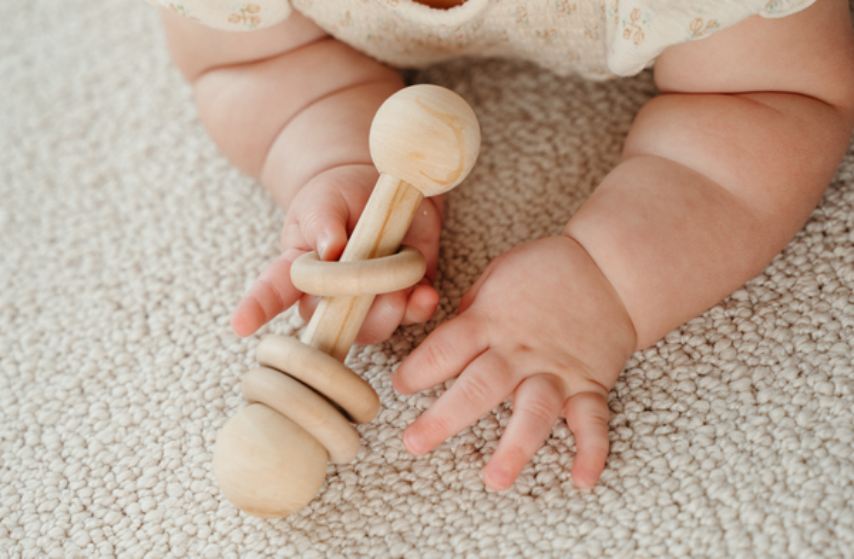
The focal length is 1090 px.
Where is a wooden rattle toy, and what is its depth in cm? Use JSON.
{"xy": [346, 286], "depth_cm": 33.8}
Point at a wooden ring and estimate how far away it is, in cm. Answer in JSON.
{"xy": [357, 273], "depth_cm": 33.7}
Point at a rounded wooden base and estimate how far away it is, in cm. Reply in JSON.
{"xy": [268, 462], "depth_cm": 32.9}
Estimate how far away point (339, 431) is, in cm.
33.8
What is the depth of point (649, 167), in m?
0.395
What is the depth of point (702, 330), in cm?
38.9
